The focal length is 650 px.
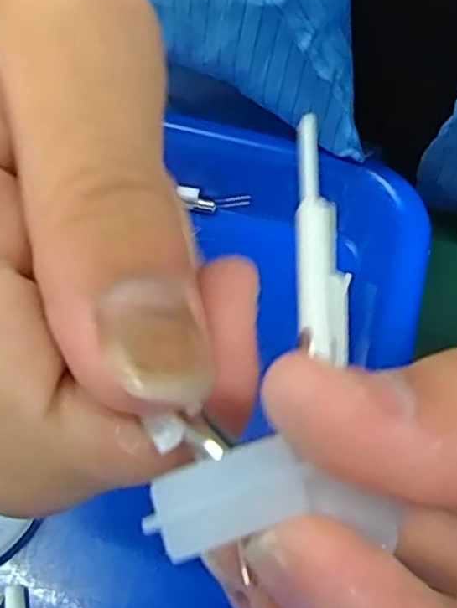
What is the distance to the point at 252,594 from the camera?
2.97 inches

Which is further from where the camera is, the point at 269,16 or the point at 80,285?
the point at 269,16

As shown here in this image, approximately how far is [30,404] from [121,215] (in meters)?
0.027

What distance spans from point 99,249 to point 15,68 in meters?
0.033

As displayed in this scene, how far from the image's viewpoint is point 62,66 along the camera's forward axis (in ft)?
0.310

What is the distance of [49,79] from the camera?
0.308ft

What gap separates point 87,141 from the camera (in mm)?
89

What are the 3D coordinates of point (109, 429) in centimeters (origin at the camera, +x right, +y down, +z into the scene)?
(-1.5, 1.6, 8.0)

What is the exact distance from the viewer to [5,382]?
3.09 inches

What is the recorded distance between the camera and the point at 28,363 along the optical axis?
80 millimetres

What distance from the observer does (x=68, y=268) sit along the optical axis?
83mm

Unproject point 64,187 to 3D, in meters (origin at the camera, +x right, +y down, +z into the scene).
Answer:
(-0.022, -0.015, 0.086)

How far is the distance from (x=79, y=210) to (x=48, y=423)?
27 mm

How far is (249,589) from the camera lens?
0.076 metres

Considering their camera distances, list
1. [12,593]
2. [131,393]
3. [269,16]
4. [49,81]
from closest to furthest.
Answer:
[131,393]
[49,81]
[12,593]
[269,16]

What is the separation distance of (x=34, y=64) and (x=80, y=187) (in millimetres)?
23

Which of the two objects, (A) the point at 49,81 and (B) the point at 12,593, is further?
(B) the point at 12,593

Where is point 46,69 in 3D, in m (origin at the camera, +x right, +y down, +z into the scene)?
(-0.026, -0.033, 0.095)

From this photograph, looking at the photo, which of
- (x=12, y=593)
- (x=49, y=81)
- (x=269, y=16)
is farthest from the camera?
(x=269, y=16)

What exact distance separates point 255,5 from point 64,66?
121 mm

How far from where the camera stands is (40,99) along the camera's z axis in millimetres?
93

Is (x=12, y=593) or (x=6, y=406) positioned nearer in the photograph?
(x=6, y=406)
